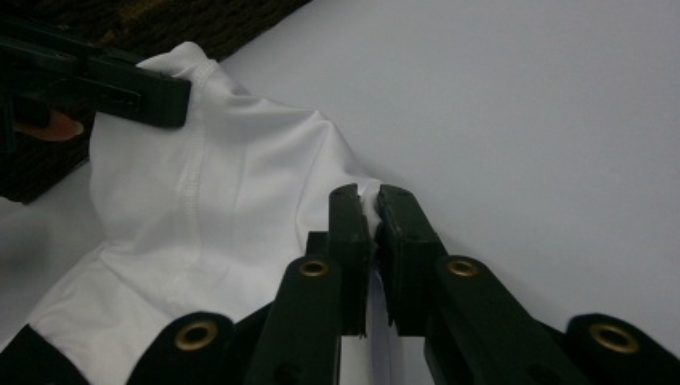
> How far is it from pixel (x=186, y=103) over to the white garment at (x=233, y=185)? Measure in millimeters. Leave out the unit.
43
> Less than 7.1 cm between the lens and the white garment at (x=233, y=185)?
no
